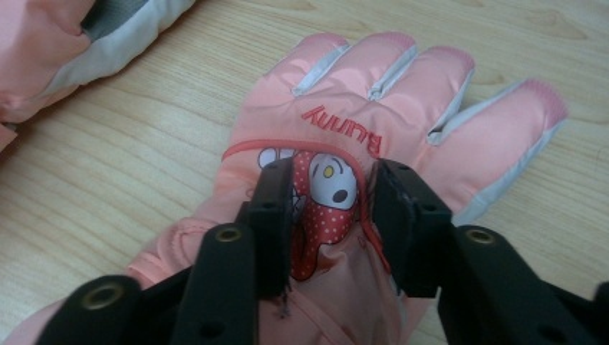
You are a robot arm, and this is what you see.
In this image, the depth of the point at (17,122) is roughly 127 millimeters.
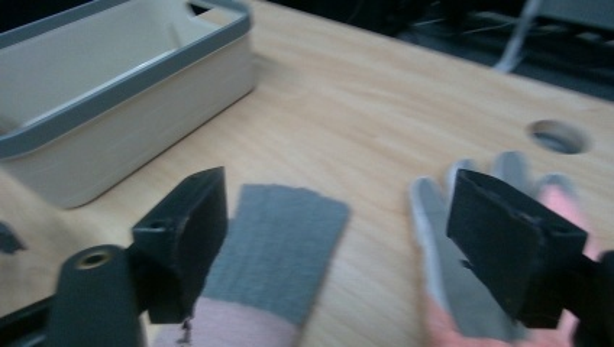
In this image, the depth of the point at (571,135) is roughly 302 millimeters.
